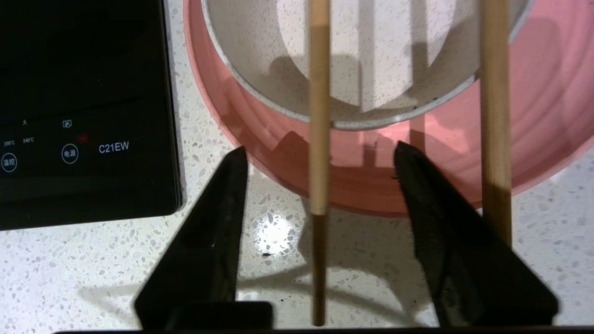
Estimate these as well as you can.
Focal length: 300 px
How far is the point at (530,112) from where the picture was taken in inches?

5.4

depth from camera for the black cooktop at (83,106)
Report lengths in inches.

7.1

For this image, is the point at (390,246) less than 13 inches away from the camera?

yes

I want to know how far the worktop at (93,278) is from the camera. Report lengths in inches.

7.4

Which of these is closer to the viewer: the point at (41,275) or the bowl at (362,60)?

bowl at (362,60)

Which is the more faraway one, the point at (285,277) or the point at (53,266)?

point at (53,266)

